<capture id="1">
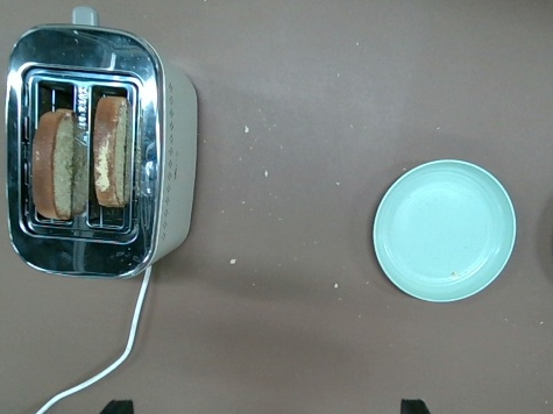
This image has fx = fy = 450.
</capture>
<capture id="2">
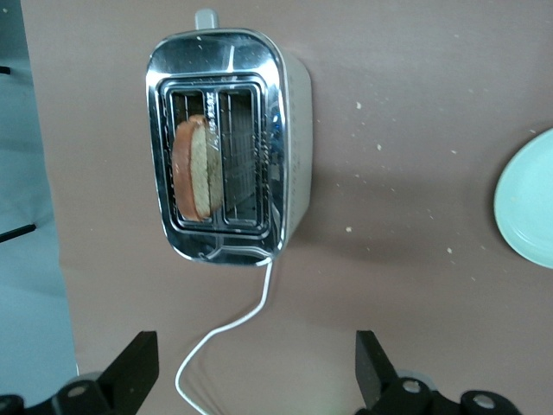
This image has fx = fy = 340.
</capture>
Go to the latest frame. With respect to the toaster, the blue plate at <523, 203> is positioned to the right in the frame.
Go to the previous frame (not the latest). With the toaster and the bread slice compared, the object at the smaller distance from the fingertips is the bread slice.
